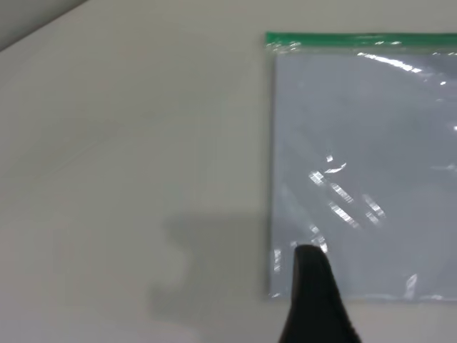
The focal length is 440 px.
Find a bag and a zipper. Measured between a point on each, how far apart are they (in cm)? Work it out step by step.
Bag: at (364, 163), depth: about 39.0 cm
Zipper: at (357, 38), depth: about 40.3 cm
Offset across the image: about 11.5 cm
Depth offset = 40.3 - 39.0 = 1.3 cm
Straight-line distance = sqrt(offset across the image^2 + depth offset^2) = sqrt(11.5^2 + 1.3^2) = 11.6 cm
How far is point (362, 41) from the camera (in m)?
0.40
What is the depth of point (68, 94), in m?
0.41
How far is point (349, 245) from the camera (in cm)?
38.1
